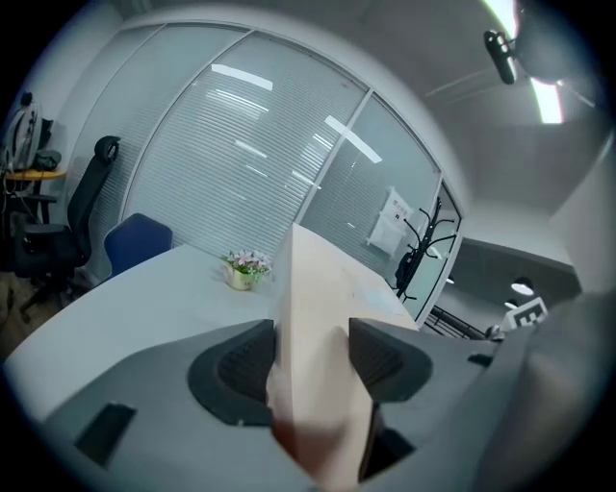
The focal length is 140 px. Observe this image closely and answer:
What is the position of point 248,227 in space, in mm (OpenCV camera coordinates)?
(-340, -108, 774)

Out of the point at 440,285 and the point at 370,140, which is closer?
the point at 370,140

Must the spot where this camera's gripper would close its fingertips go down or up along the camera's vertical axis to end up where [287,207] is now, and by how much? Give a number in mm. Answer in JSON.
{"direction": "up", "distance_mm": 281}

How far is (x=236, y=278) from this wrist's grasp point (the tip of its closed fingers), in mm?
550

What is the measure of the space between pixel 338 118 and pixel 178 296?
1243mm

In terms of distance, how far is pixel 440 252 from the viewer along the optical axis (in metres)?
1.424

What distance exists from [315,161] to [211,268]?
816 millimetres

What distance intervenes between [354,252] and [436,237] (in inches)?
46.54

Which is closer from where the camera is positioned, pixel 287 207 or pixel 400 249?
pixel 287 207

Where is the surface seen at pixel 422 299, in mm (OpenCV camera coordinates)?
(1416, 669, 1501)

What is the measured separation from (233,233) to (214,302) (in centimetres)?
43.4

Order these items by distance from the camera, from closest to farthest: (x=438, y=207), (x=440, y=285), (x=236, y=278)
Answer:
1. (x=236, y=278)
2. (x=438, y=207)
3. (x=440, y=285)

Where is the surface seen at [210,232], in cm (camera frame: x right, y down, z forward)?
(-55.2, -8.1, 71.5)

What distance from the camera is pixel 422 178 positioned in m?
1.059

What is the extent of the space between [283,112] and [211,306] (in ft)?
3.419

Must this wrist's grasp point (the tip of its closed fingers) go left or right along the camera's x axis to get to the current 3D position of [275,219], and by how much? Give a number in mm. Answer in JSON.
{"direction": "left", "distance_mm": 201}

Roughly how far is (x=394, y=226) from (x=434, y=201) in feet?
2.102

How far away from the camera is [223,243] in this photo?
0.751 m

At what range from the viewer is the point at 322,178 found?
82.6cm

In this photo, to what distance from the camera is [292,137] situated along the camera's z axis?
2.385 feet

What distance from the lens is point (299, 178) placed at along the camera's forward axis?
31.27 inches

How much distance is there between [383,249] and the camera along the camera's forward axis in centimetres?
106.1

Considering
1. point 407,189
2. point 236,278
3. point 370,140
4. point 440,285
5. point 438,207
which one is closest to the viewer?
point 236,278

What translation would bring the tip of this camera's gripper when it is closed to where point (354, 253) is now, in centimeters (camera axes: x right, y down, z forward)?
(31.3, -0.5, 89.6)

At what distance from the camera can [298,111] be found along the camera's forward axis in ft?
2.280

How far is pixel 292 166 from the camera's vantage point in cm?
76.7

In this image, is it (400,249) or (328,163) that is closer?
(328,163)
